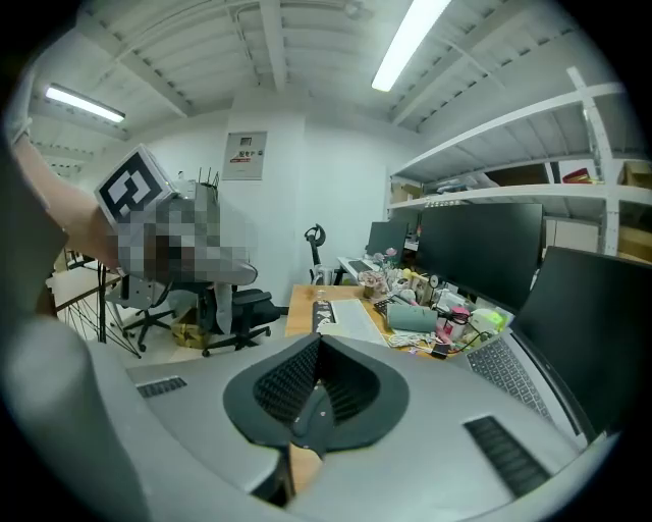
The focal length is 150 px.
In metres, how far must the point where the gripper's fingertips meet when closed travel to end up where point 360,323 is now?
0.49

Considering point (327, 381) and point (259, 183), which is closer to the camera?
point (327, 381)

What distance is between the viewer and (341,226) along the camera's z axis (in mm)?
1830

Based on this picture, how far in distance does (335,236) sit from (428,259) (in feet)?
3.98

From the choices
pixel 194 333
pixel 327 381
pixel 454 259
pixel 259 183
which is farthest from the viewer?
pixel 259 183

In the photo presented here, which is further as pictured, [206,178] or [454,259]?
[206,178]

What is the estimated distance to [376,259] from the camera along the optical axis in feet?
2.90

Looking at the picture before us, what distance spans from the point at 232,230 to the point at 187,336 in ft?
3.80

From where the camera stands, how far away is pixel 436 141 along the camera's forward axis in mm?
1475

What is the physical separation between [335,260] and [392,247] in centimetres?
82.2

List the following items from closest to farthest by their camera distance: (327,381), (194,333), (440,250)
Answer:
(327,381) → (440,250) → (194,333)

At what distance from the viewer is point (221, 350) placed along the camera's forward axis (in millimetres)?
1100

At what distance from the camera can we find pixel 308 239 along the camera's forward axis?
1.24 metres

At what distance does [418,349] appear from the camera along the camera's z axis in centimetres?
41.5

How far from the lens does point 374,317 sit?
61.6cm

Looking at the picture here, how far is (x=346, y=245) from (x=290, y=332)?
150.4 cm

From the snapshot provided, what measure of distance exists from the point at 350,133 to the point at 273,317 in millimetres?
2195

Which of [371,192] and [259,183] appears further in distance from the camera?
[371,192]

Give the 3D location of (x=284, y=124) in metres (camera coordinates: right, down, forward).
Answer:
(-0.401, -1.482, 1.379)

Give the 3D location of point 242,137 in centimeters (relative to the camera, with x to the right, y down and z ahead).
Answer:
(-86.7, -134.5, 134.7)

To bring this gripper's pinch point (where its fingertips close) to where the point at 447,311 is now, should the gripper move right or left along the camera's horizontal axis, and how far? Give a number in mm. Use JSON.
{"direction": "right", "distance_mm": 490}

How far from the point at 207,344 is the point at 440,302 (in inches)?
68.84

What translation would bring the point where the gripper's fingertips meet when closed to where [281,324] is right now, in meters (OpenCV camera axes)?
(-0.443, 0.724, 1.557)

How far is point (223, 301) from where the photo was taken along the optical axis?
76.7 cm

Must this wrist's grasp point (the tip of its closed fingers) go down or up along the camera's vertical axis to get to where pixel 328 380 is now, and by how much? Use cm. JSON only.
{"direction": "down", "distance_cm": 3.4}

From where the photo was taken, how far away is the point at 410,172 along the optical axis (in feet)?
4.87

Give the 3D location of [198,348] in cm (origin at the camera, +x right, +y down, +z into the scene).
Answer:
(-110.1, 81.6, 104.3)
